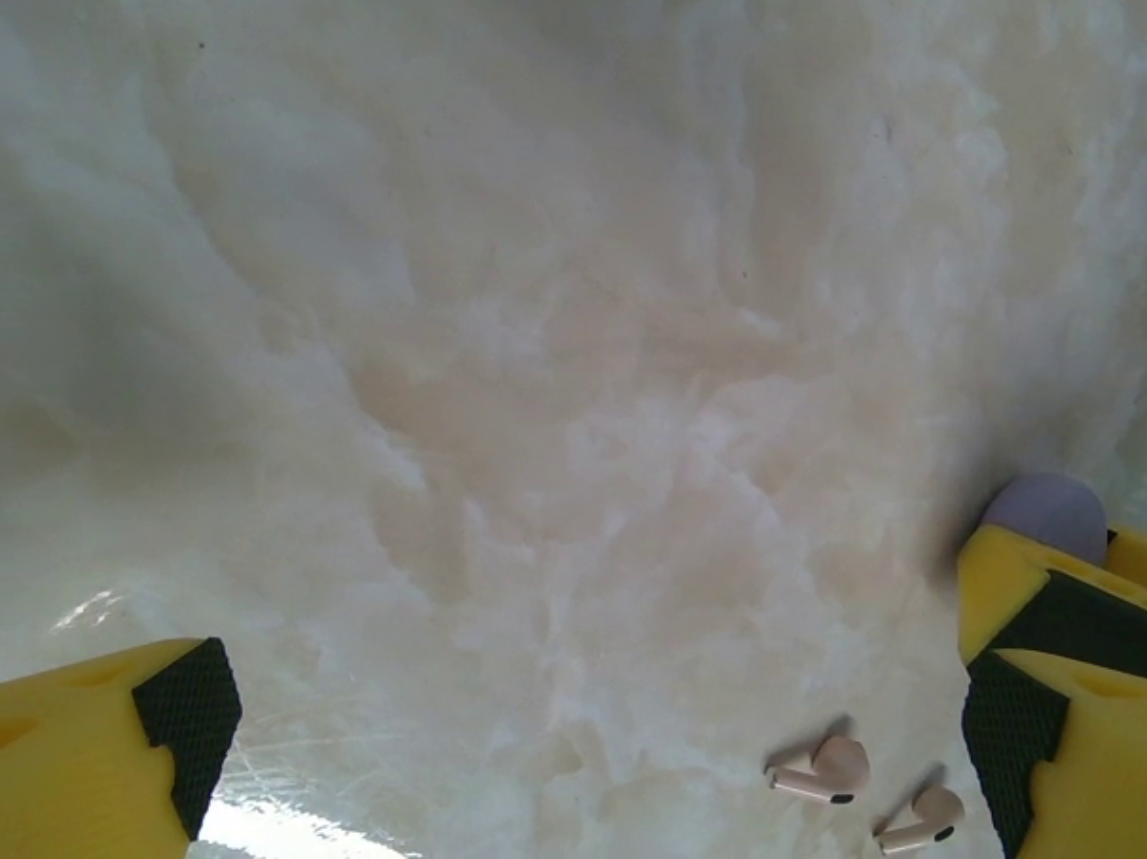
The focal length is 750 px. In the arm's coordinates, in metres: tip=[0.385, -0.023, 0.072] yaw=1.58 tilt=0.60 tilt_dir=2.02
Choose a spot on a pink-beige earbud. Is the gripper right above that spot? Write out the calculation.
Pink-beige earbud: pixel (840, 759)
Going straight down, the gripper lands at: (437, 534)
Gap right in the picture ≈ 0.111 m
Gap up in the picture ≈ -0.086 m
Picture right, in the arm's axes = (cos(yaw), sin(yaw)) = (cos(1.58), sin(1.58)) = (-0.009, 1.000)
Picture up, in the arm's axes = (-sin(yaw), cos(yaw)) = (-1.000, -0.009)
Move = gap right × picture right + gap up × picture up = 0.111 × (-0.009, 1.000) + (-0.086) × (-1.000, -0.009) = (0.085, 0.112) m
New position = tip + move = (0.385, -0.023) + (0.085, 0.112) = (0.470, 0.089) m
Distance to move = √(0.085² + 0.112²) = 0.141 m
Lined up (within 0.02 m)? 0.141 ≥ 0.02, so no
